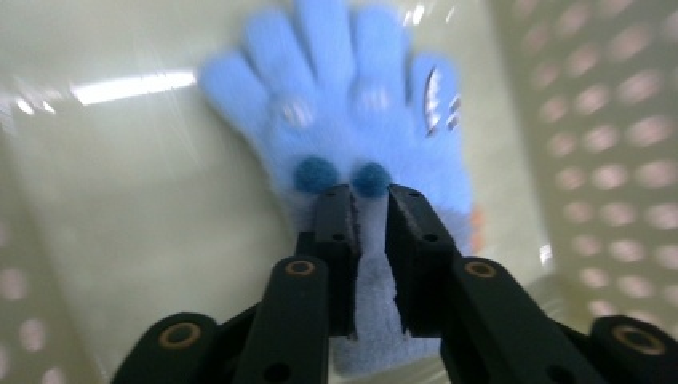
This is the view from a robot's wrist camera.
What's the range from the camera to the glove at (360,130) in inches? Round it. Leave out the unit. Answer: 5
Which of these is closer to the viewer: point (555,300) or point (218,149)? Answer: point (218,149)
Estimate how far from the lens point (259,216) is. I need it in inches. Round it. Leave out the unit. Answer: 5
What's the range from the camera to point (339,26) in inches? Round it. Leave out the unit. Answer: 5
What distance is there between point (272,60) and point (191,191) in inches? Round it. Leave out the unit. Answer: 2
